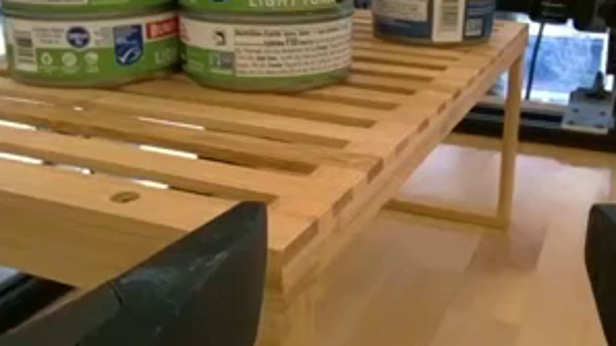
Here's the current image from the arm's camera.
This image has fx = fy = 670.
which is deeper the surface at (129, 322) or the surface at (525, 324)
Format: JSON
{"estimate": "surface at (525, 324)"}
The surface at (121, 309) and the surface at (498, 303): how much farther off is the second one in metres? No need to be exact. Format: JSON
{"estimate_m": 0.36}
distance camera the surface at (102, 77)
I need it in metres. No need to be exact. Format: JSON
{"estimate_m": 0.31}
Now find how far the surface at (121, 309) is from the surface at (525, 324). I need it in metres. No need to be exact. Format: JSON
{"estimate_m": 0.38}
Tell me the distance from the viewpoint to the surface at (204, 332). I need it in metres. No need to be exact. Format: JSON
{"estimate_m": 0.07}
How far does the surface at (204, 332) sit from the surface at (498, 303) in metres? No need to be exact. Format: JSON
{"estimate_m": 0.39}
What is the distance between the camera and the surface at (117, 3) in metres? No need to be exact. Format: JSON
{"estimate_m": 0.30}
